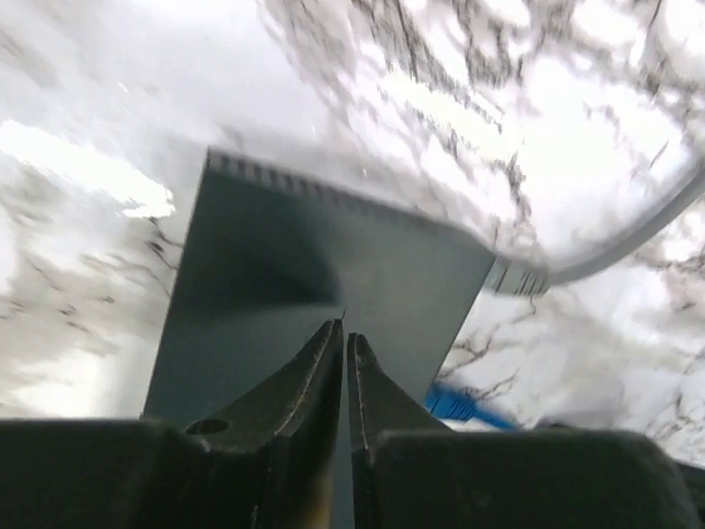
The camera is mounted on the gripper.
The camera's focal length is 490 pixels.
The distance from the camera to the surface at 627,156 comes out to 19.1 cm.
Along the camera's viewing axis, the surface at 679,244 is 21.5 cm out.
In this image, the depth of the surface at 466,74 is roughly 16.6 cm.
How much farther the surface at 636,315 is than the surface at 151,142 from the camera: 7.3 cm.
Of the surface at 652,469 and the surface at 703,244, the shallower in depth is the surface at 652,469.
